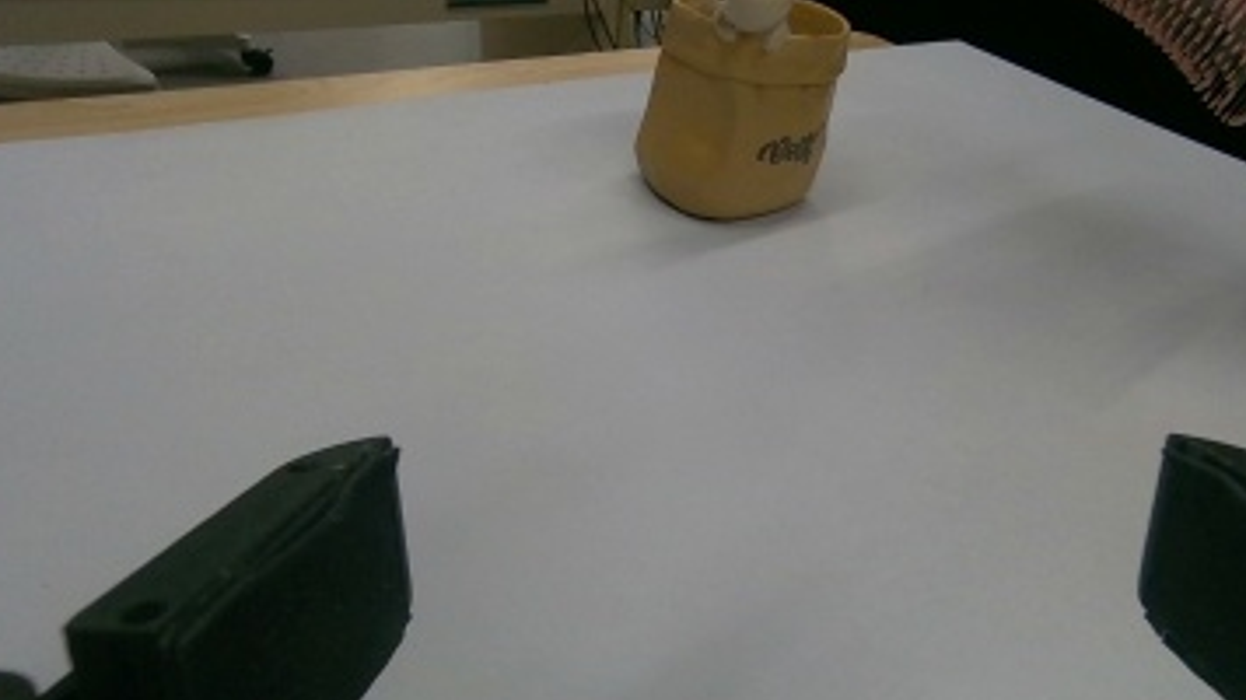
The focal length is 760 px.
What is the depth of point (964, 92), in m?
0.53
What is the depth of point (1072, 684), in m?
0.18
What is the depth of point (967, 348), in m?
0.29
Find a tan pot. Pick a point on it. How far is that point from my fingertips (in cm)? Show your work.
Where the fingertips would meet: pixel (758, 467), depth ≈ 11.4 cm
Tan pot: pixel (733, 141), depth ≈ 30.6 cm
Ahead = object depth − fingertip depth = 30.6 − 11.4 = 19.2 cm
Right of the fingertips ≈ 0.6 cm
Down from the fingertips ≈ -11.9 cm
Total distance = √(ahead² + right² + down²) = √(19.2² + 0.6² + (-11.9)²) = 22.6 cm
